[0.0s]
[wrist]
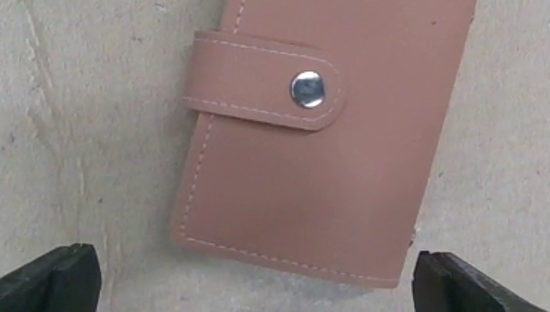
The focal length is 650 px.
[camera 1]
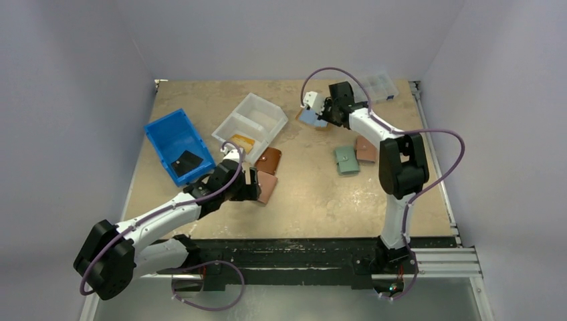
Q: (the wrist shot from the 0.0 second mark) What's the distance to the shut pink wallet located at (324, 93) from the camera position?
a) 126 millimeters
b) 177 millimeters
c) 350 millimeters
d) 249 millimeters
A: b) 177 millimeters
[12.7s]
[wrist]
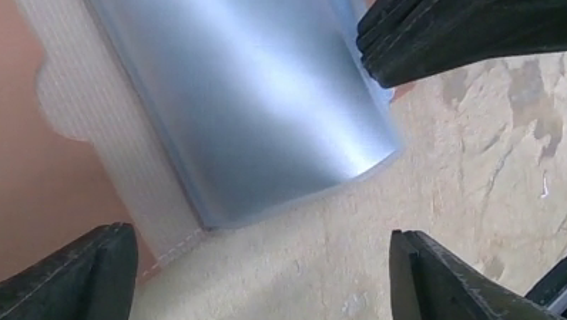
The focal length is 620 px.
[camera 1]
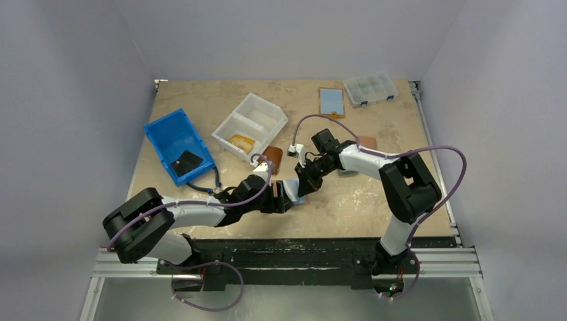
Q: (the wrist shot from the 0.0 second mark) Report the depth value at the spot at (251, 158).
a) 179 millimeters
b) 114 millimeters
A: a) 179 millimeters
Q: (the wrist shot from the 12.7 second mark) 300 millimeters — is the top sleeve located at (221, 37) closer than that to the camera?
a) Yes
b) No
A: a) Yes
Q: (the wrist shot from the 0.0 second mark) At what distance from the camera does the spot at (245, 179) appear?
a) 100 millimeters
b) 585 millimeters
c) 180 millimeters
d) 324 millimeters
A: c) 180 millimeters
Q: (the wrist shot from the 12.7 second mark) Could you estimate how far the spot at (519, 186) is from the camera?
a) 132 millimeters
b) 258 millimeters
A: b) 258 millimeters
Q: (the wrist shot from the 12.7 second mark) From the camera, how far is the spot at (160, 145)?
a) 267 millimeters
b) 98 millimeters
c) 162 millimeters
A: c) 162 millimeters
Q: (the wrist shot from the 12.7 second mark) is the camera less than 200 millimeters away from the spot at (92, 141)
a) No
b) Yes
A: b) Yes
